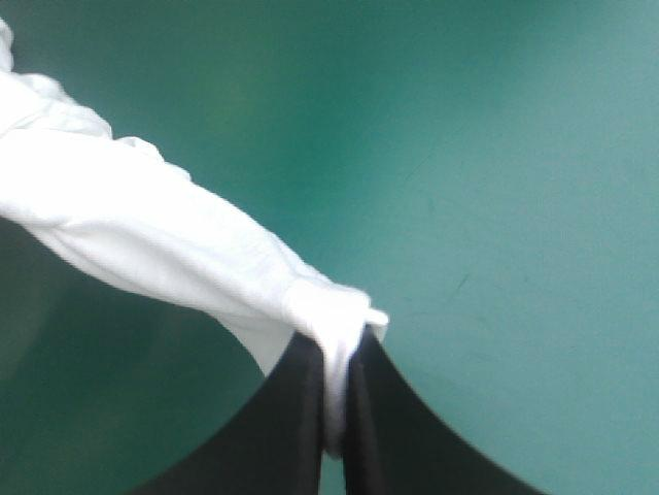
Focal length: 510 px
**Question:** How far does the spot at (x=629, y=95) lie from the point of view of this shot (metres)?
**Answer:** Roughly 0.352 metres from the viewpoint.

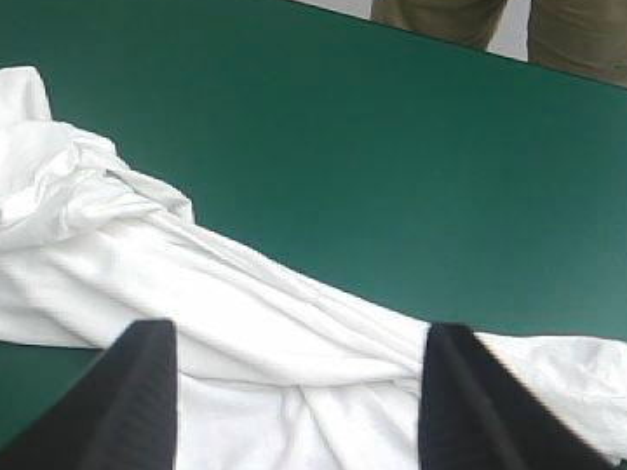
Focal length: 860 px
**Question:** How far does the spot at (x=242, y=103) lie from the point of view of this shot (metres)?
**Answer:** Roughly 0.673 metres from the viewpoint.

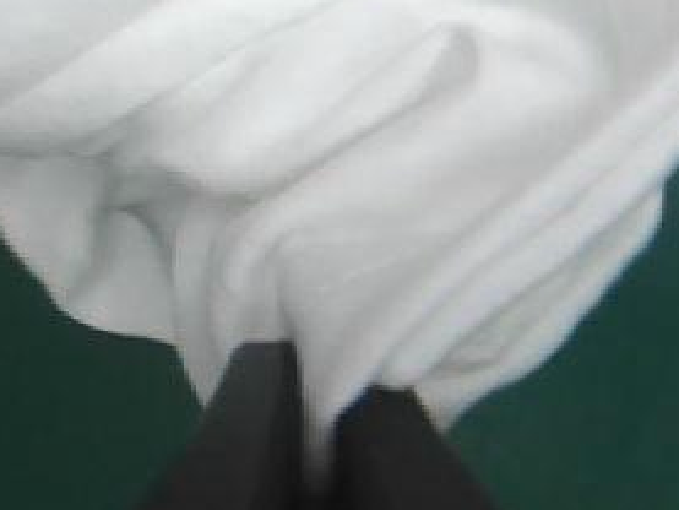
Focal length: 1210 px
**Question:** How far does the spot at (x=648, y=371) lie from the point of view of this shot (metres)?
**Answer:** Roughly 0.197 metres from the viewpoint.

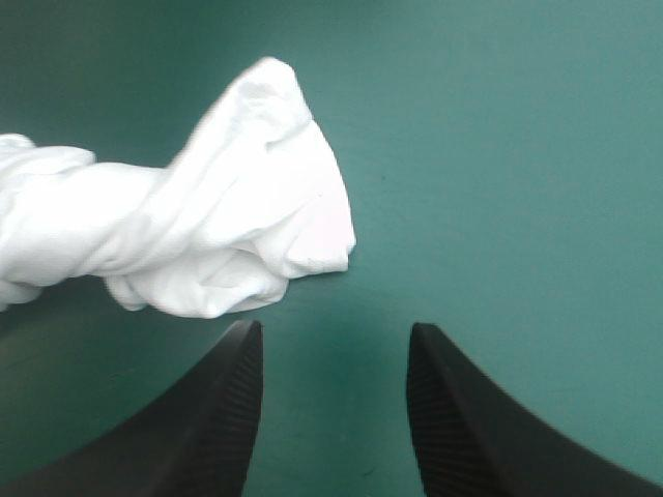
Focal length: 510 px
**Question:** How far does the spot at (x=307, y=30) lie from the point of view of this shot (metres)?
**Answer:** Roughly 0.311 metres from the viewpoint.

